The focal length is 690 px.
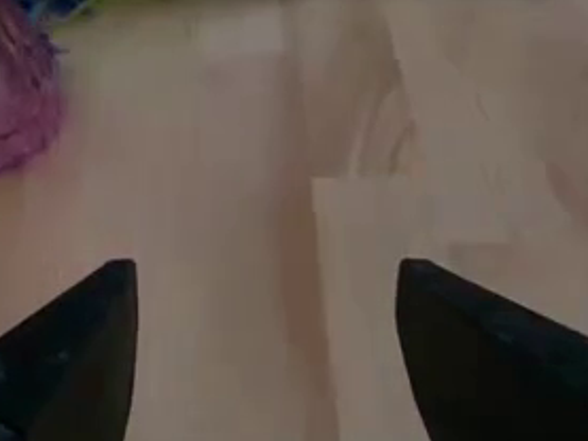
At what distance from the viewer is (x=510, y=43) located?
334 millimetres

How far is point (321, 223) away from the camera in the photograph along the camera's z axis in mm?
268

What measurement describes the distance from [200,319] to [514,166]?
14.1 centimetres

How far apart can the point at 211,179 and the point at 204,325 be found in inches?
2.61

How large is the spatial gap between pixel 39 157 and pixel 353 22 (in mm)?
167

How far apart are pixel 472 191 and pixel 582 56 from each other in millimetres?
103

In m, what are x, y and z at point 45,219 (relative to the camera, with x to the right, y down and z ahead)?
(-0.099, 0.000, 0.265)

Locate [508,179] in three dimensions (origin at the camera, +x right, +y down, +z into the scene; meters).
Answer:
(0.084, -0.017, 0.284)

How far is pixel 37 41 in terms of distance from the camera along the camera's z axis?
0.887 feet

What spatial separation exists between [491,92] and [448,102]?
0.069ft

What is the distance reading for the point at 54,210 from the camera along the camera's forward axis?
267 millimetres

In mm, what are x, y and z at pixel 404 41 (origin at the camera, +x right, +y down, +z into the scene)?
(52, -86, 334)

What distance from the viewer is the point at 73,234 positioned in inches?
10.29

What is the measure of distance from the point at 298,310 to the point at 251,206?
1.92 inches

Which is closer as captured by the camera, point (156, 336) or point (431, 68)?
point (156, 336)

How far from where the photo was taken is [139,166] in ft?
0.927

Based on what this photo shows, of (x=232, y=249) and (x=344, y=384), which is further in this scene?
(x=232, y=249)

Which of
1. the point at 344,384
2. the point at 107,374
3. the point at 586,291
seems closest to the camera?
the point at 107,374

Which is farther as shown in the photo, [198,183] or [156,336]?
[198,183]

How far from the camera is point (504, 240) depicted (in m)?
0.267

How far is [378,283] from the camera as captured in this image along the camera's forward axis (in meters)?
0.254

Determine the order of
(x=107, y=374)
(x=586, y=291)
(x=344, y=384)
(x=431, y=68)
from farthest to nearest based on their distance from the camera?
(x=431, y=68) → (x=586, y=291) → (x=344, y=384) → (x=107, y=374)

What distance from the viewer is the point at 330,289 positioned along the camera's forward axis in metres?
0.251
